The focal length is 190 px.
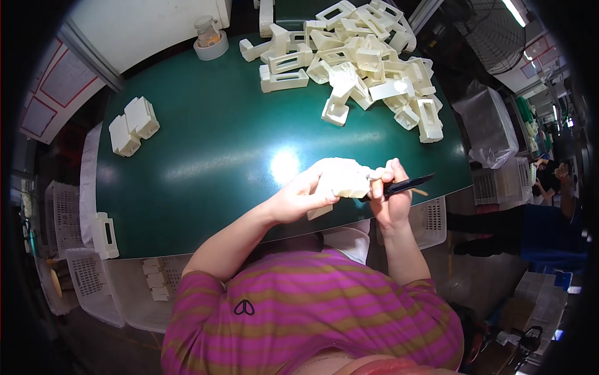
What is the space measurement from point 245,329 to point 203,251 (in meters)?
0.175

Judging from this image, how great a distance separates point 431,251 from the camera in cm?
129.0

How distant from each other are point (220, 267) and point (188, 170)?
220mm

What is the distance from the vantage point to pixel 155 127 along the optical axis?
1.167 feet

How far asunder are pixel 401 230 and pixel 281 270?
21.1 centimetres

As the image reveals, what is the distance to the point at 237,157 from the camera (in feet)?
1.243

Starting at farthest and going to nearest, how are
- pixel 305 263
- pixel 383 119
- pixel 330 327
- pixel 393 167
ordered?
pixel 383 119
pixel 305 263
pixel 393 167
pixel 330 327

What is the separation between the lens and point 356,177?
25.6 cm

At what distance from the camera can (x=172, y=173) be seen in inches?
14.00

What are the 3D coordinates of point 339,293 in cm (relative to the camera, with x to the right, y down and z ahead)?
(5.2, 14.0, 23.6)

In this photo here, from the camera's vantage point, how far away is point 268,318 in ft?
0.624

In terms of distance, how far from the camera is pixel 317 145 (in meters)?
0.400

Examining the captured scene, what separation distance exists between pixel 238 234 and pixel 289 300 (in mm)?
128

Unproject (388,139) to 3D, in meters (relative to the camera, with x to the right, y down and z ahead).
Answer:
(0.208, -0.125, 0.415)

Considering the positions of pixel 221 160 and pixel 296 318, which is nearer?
pixel 296 318

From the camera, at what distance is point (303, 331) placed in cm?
17.8

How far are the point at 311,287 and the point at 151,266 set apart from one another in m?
0.856

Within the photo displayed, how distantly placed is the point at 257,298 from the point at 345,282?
13.0 centimetres

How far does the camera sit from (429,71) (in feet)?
1.454

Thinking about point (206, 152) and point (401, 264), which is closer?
point (401, 264)

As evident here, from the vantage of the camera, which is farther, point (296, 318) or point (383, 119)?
point (383, 119)

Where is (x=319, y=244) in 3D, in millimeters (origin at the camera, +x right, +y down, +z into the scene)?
(42, 123, 438)

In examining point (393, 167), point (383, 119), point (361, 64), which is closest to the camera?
point (393, 167)
